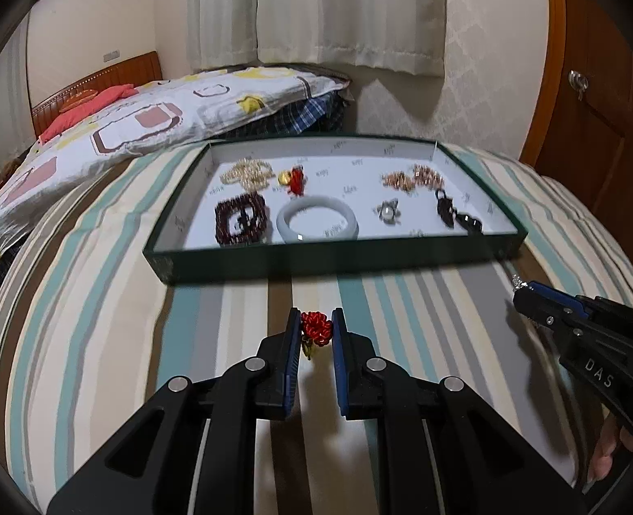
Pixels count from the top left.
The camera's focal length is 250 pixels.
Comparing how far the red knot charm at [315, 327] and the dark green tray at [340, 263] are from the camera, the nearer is the red knot charm.
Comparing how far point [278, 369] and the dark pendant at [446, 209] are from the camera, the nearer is point [278, 369].
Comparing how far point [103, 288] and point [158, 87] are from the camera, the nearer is point [103, 288].
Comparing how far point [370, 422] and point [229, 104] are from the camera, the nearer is point [370, 422].
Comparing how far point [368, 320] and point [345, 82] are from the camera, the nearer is point [368, 320].
